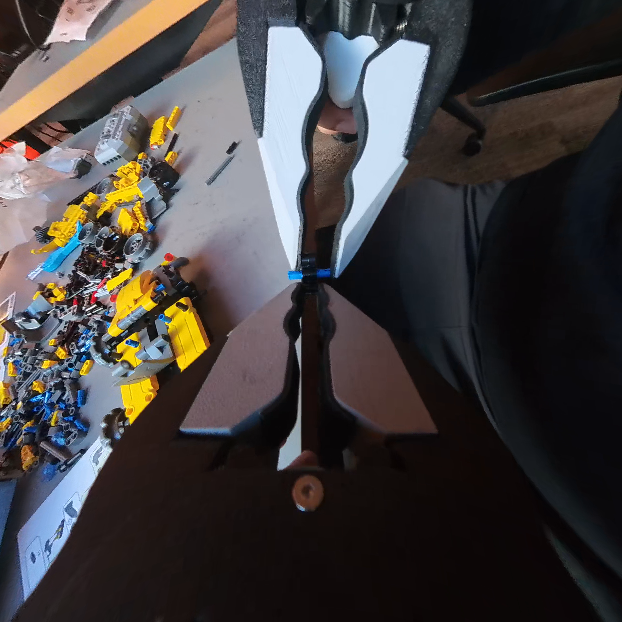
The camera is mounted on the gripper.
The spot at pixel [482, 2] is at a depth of 169 millimetres.
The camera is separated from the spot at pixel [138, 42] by 430 millimetres.
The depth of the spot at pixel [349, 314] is 106 millimetres.
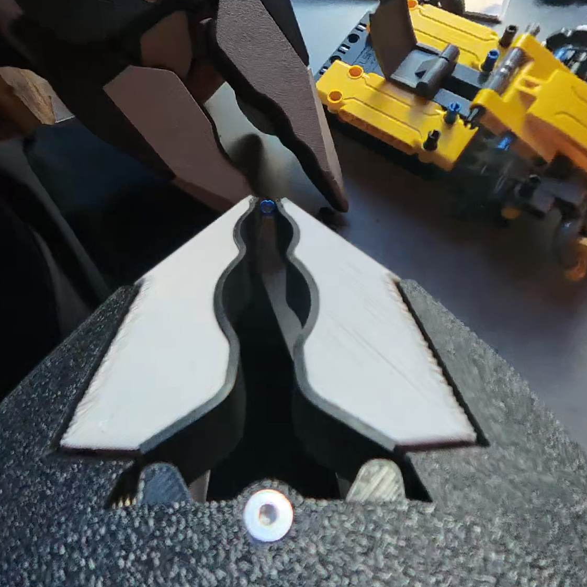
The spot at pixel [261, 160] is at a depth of 213 millimetres.
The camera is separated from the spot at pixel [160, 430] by 67 millimetres.
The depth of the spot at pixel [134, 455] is 65 millimetres.
